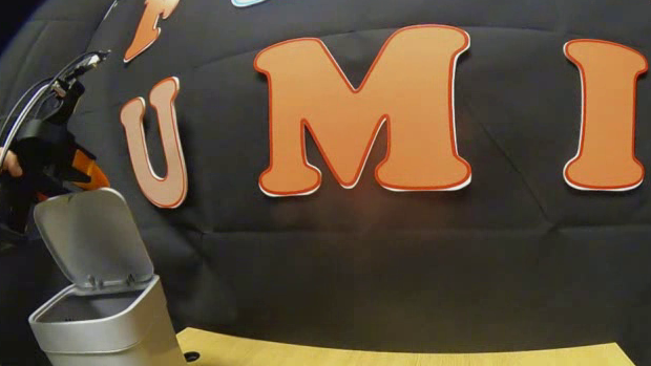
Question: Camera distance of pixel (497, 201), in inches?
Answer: about 18.8 inches

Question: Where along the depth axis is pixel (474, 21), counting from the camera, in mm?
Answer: about 462 millimetres

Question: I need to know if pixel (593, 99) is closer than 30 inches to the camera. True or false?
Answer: true

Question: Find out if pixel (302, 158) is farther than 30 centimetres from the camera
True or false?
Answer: true

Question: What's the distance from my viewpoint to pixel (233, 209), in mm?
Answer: about 642 millimetres

